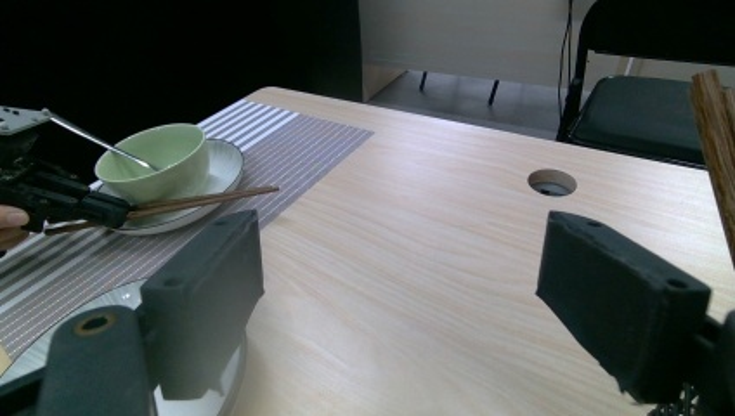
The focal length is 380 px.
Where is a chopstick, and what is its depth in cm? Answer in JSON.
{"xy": [162, 207], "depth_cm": 41.4}
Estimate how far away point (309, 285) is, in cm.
34.7
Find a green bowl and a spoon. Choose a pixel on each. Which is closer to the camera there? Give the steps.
Green bowl: at (169, 144), depth ≈ 47.7 cm
Spoon: at (49, 115), depth ≈ 38.2 cm
Comparison: 38.2 < 47.7
Closer to the camera: spoon
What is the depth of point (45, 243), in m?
0.442
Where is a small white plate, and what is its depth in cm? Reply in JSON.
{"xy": [226, 155], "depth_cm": 49.9}
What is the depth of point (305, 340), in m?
0.304
